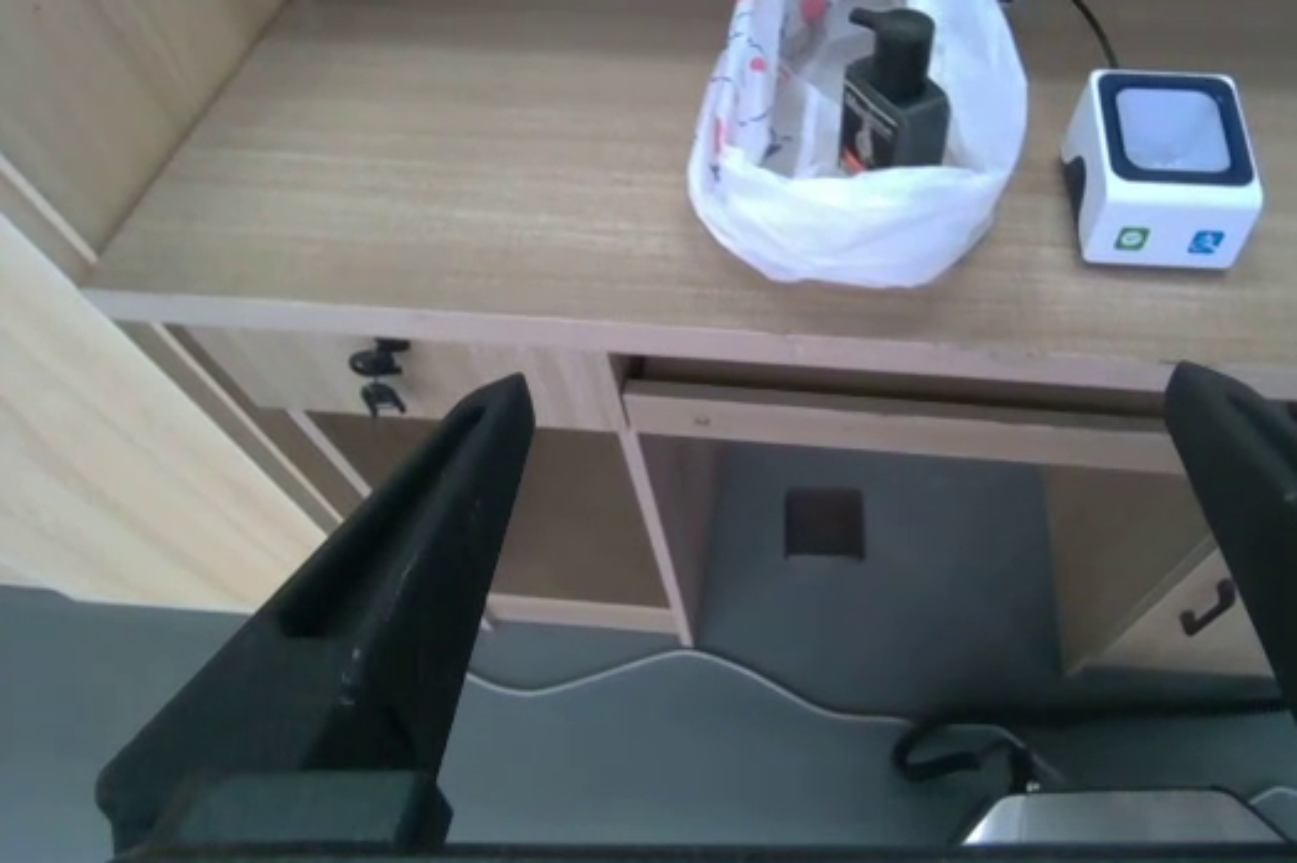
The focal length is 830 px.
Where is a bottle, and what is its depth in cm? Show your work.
Location: (894, 102)
Edges: (844, 90), (941, 90)
Span in pixels = 941 - 844 = 97 px
Actual span: about 5.2 cm
Distance from the camera = focal length * actual span / span in pixels = 830 * 5.2 / 97 = 44.5 cm
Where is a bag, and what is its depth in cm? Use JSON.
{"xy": [876, 229], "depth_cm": 42.3}
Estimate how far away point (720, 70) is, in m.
0.49
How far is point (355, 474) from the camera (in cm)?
72.1
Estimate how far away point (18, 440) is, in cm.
66.7
